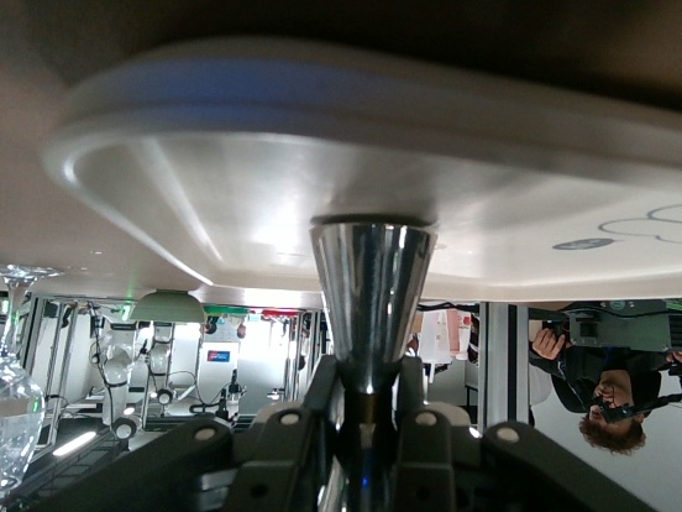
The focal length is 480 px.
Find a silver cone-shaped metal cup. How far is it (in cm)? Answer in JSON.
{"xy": [372, 264], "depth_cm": 13.2}
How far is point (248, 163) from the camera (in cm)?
9.3
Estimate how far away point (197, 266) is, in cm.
20.9
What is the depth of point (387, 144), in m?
0.062
